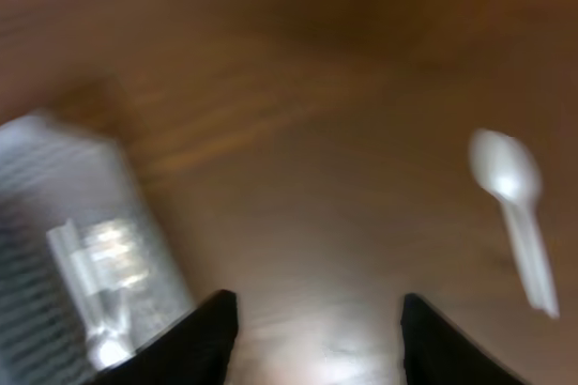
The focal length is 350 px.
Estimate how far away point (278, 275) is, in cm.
33.1
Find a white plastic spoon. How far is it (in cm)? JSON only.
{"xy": [502, 162], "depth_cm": 31.2}
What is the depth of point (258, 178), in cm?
32.8
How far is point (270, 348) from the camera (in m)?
0.334
